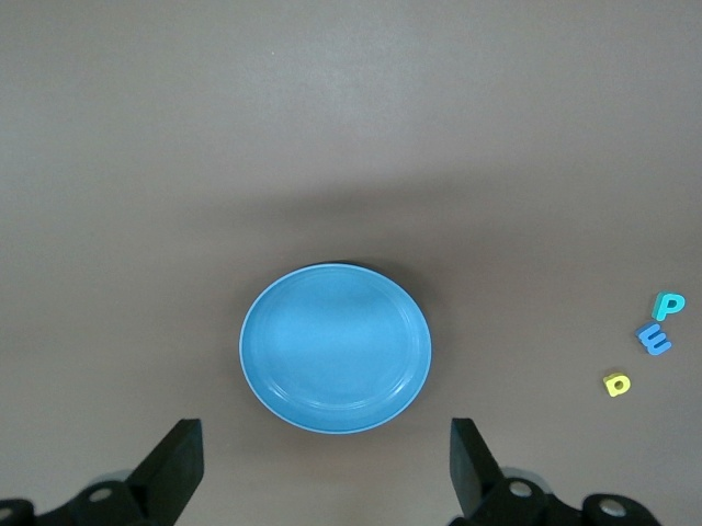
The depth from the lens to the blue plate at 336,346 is 46 cm.
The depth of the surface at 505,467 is 51 cm.
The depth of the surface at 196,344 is 46 cm.
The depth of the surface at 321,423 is 47 cm.
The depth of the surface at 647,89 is 38 cm.
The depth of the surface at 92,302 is 45 cm.
